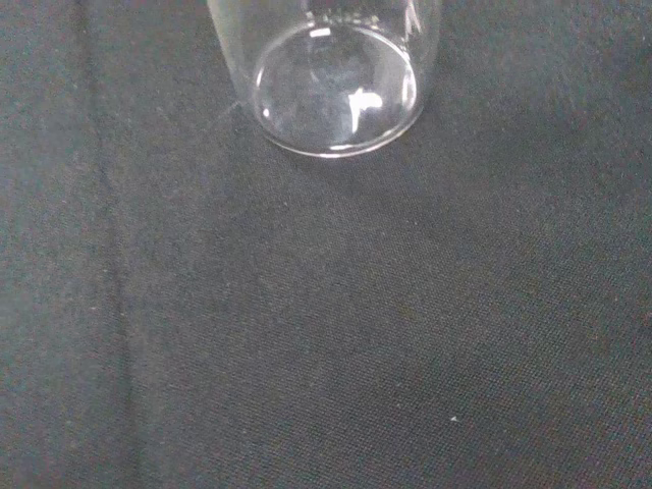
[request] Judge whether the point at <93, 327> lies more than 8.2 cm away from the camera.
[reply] Yes.
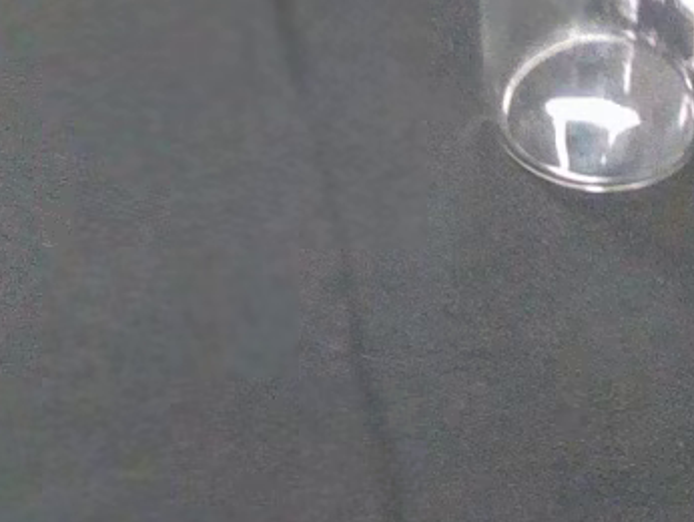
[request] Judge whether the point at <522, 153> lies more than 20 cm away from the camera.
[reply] Yes.
